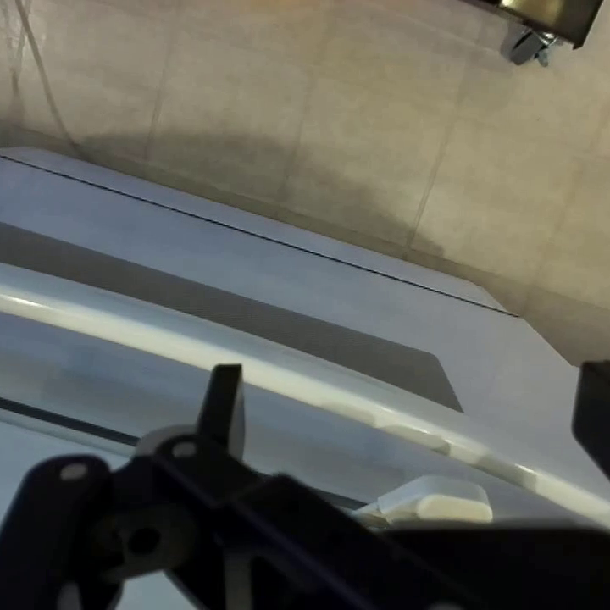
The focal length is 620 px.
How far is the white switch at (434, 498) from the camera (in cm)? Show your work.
True size ~ 4.7 cm
Edges: (373, 501), (488, 497)
Size in the image = sqrt((488 - 373)**2 + (501 - 497)**2) = 115 px
Depth = focal length * true size / size in the image = 620 * 4.7 / 115 = 25.3 cm
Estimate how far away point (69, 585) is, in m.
0.08
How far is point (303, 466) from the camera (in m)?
0.31
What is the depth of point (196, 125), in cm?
103.7
